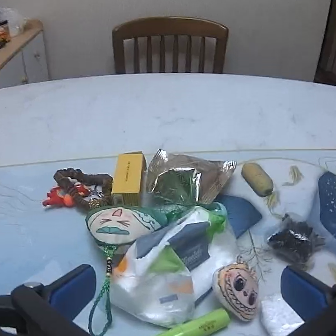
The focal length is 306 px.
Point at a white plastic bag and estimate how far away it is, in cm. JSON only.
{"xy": [175, 274], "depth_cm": 23.8}
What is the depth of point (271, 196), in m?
0.37
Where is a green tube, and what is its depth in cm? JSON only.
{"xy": [183, 331], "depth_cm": 22.4}
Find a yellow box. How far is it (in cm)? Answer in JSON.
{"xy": [129, 178], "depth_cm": 33.1}
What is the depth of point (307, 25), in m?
1.21
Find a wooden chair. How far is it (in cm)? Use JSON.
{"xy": [170, 26], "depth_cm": 104.0}
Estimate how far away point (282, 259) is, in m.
0.30
